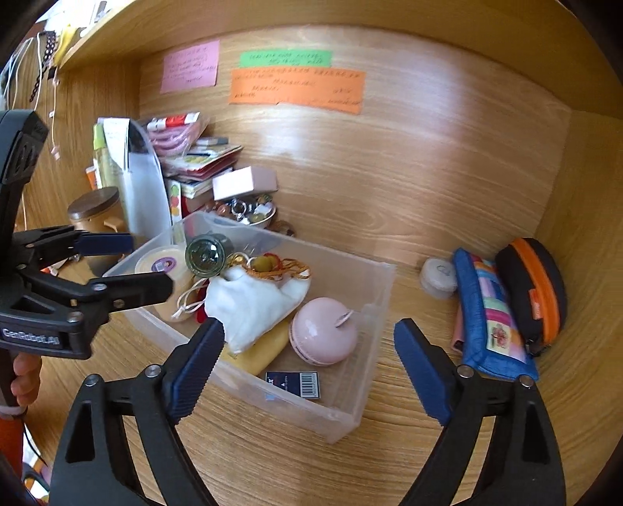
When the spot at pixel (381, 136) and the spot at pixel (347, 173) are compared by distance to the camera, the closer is the spot at pixel (381, 136).
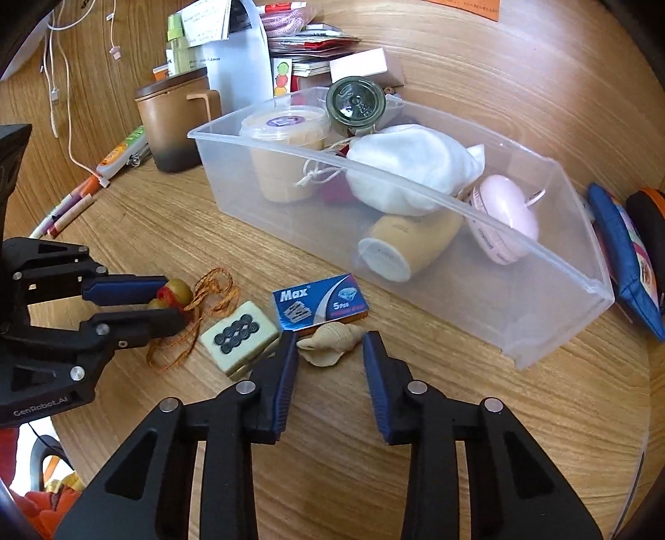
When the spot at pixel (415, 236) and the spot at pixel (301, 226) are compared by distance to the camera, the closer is the spot at pixel (415, 236).
